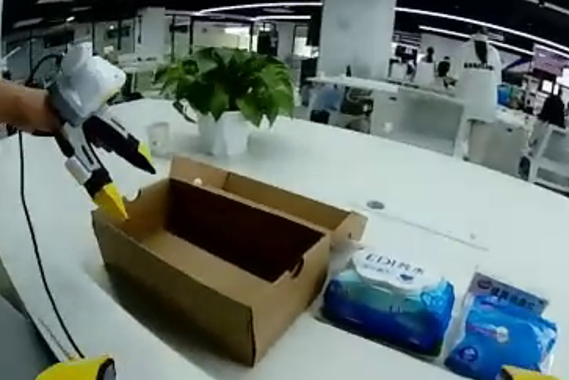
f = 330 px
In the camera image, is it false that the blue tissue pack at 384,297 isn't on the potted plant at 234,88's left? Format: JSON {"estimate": "no"}
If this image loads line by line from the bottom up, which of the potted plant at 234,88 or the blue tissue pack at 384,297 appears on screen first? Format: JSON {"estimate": "the blue tissue pack"}
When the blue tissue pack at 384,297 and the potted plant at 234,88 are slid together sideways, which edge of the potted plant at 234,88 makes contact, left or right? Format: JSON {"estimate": "right"}
